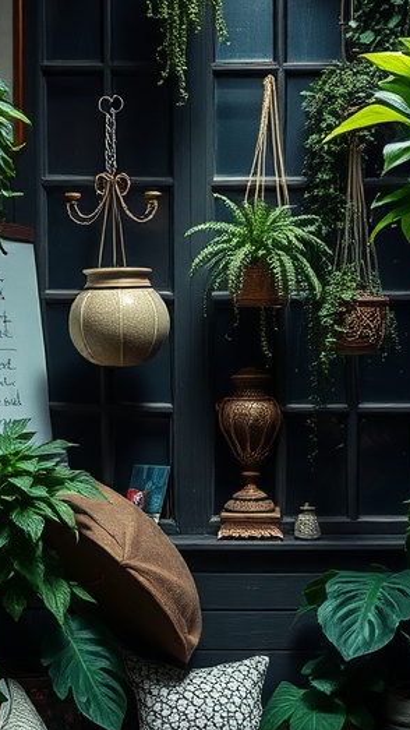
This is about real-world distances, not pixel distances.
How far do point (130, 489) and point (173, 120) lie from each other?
1.16 m

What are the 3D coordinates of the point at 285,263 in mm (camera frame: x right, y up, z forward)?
(232, 291, 3350)

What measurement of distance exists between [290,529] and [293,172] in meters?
1.13

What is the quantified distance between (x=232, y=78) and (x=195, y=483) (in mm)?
1285

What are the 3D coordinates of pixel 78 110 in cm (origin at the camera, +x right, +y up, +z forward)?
(-40, 79, 372)

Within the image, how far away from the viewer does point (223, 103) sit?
374 centimetres

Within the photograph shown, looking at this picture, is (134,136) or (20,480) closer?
(20,480)

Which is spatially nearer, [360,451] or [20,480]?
[20,480]

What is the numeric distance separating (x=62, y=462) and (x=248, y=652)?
2.78ft

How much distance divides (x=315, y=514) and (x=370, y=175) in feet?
3.56

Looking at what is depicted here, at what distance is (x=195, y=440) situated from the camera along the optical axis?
12.0 ft

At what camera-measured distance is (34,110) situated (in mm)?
3698

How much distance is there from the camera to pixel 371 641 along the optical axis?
306 cm

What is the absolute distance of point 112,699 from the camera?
9.79 ft

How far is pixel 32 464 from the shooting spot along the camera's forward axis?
2.87 m

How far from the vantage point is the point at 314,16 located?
12.2 feet

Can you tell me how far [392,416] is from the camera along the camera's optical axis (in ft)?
12.1

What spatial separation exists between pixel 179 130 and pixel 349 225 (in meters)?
0.62

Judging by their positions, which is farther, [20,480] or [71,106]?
[71,106]

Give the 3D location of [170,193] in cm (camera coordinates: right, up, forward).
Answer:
(-11, 54, 372)

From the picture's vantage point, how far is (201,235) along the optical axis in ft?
12.1
